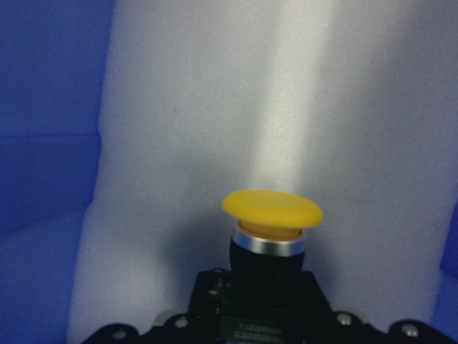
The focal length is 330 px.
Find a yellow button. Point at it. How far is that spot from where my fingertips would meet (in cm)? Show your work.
Where the fingertips would meet: at (254, 292), depth ≈ 16.0 cm
Yellow button: at (273, 214), depth ≈ 13.0 cm
Ahead = object depth - fingertip depth = 13.0 - 16.0 = -3.0 cm
Right of the fingertips ≈ 0.5 cm
Down from the fingertips ≈ -4.1 cm
Distance = sqrt(ahead^2 + right^2 + down^2) = sqrt((-3.0)^2 + 0.5^2 + (-4.1)^2) = 5.1 cm
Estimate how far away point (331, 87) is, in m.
0.157
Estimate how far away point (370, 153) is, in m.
0.159
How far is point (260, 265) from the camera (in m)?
0.124
